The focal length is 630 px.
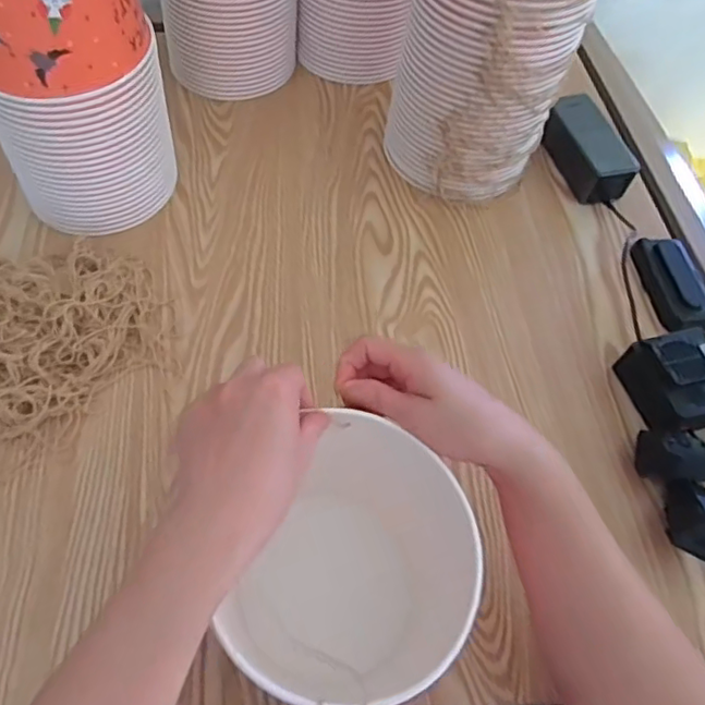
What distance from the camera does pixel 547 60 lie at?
55.8 centimetres

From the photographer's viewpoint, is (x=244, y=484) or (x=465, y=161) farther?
(x=465, y=161)

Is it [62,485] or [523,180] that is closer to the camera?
[62,485]

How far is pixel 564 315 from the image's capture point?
0.636m

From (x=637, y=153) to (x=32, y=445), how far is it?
0.744 m

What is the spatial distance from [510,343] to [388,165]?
25.5 cm

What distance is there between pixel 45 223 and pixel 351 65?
1.413 ft

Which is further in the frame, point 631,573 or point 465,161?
point 465,161

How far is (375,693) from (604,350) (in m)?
0.369

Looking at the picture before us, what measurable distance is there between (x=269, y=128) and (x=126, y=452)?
1.388 feet

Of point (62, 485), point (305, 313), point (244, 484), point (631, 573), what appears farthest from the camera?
point (305, 313)

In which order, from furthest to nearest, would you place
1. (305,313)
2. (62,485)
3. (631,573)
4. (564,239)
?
(564,239), (305,313), (62,485), (631,573)

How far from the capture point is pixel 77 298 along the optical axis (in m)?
0.541

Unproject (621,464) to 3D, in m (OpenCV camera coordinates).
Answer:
(0.225, 0.090, 0.570)

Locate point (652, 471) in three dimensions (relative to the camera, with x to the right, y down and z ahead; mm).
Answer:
(248, 94, 567)

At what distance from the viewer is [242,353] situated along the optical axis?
0.584 m

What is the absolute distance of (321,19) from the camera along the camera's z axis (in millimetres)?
742

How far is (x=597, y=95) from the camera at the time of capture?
819 mm

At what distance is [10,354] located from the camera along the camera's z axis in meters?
0.515

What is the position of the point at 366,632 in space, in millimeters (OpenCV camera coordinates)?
(7, 198, 479)

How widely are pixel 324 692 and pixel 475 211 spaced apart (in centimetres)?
48.0

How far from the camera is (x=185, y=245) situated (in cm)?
63.8

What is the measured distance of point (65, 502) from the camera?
0.505 m
